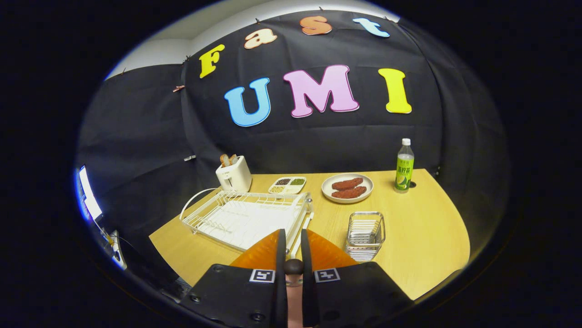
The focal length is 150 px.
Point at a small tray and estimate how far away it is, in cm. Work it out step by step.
Location: (287, 185)
Endpoints: (271, 185), (304, 185)
Span in the image = 304 - 271 = 33 px
True span ≈ 15.0 cm
Distance from the camera = focal length · true span / span in the image = 150 · 15.0 / 33 = 68.2 cm
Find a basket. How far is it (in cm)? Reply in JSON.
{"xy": [365, 233], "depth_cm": 31.7}
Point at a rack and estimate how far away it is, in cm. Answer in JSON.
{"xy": [248, 217], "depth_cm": 47.8}
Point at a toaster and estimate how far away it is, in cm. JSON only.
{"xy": [233, 174], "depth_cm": 60.7}
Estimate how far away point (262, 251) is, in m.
0.10
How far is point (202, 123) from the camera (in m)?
0.87
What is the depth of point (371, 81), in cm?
52.4
